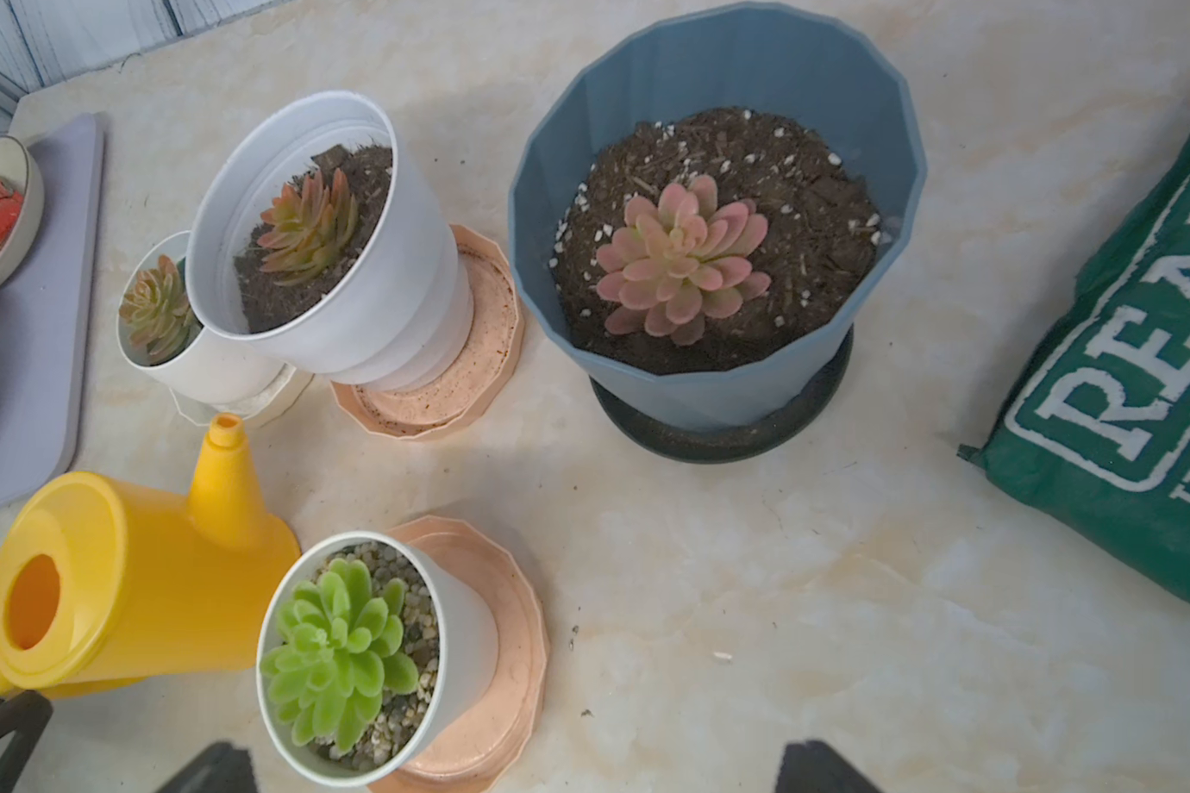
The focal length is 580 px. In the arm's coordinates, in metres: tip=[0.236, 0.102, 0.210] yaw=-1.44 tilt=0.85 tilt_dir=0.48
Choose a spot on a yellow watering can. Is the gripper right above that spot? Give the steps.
Yellow watering can: pixel (136, 577)
Spot straight below the gripper: (675, 669)
Error right in the image ≈ -0.215 m
Error up in the image ≈ 0.036 m
Image right, in the arm's axes = (cos(yaw), sin(yaw)) = (cos(-1.44), sin(-1.44)) = (0.130, -0.991)
Image up, in the arm's axes = (-sin(yaw), cos(yaw)) = (0.991, 0.130)
Move = error right · image right + error up · image up = -0.215 · (0.130, -0.991) + 0.036 · (0.991, 0.130) = (0.008, 0.218) m
New position = tip + move = (0.236, 0.102) + (0.008, 0.218) = (0.244, 0.320) m
Distance to move = √(0.008² + 0.218²) = 0.218 m
Lined up (within 0.02 m)? 0.218 ≥ 0.02, so no
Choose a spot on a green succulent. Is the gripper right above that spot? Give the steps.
Green succulent: pixel (337, 663)
Spot straight below the gripper: (675, 669)
Error right in the image ≈ -0.107 m
Error up in the image ≈ 0.005 m
Image right, in the arm's axes = (cos(yaw), sin(yaw)) = (cos(-1.44), sin(-1.44)) = (0.130, -0.991)
Image up, in the arm's axes = (-sin(yaw), cos(yaw)) = (0.991, 0.130)
Move = error right · image right + error up · image up = -0.107 · (0.130, -0.991) + 0.005 · (0.991, 0.130) = (-0.009, 0.107) m
New position = tip + move = (0.236, 0.102) + (-0.009, 0.107) = (0.227, 0.209) m
Distance to move = √((-0.009)² + 0.107²) = 0.107 m
Lined up (within 0.02 m)? 0.107 ≥ 0.02, so no
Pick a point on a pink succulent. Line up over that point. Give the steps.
Pink succulent: pixel (682, 275)
Spot straight below the gripper: (675, 669)
Error right in the image ≈ 0.026 m
Error up in the image ≈ 0.130 m
Image right, in the arm's axes = (cos(yaw), sin(yaw)) = (cos(-1.44), sin(-1.44)) = (0.130, -0.991)
Image up, in the arm's axes = (-sin(yaw), cos(yaw)) = (0.991, 0.130)
Move = error right · image right + error up · image up = 0.026 · (0.130, -0.991) + 0.130 · (0.991, 0.130) = (0.132, -0.009) m
New position = tip + move = (0.236, 0.102) + (0.132, -0.009) = (0.368, 0.093) m
Distance to move = √(0.132² + (-0.009)²) = 0.132 m
Lined up before moving (within 0.02 m)? 0.132 ≥ 0.02, so no
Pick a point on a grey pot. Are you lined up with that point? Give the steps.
Grey pot: pixel (779, 59)
Spot straight below the gripper: (675, 669)
Error right in the image ≈ 0.067 m
Error up in the image ≈ 0.202 m
Image right, in the arm's axes = (cos(yaw), sin(yaw)) = (cos(-1.44), sin(-1.44)) = (0.130, -0.991)
Image up, in the arm's axes = (-sin(yaw), cos(yaw)) = (0.991, 0.130)
Move = error right · image right + error up · image up = 0.067 · (0.130, -0.991) + 0.202 · (0.991, 0.130) = (0.209, -0.040) m
New position = tip + move = (0.236, 0.102) + (0.209, -0.040) = (0.445, 0.062) m
Distance to move = √(0.209² + (-0.040)²) = 0.213 m
Lined up (within 0.02 m)? 0.213 ≥ 0.02, so no
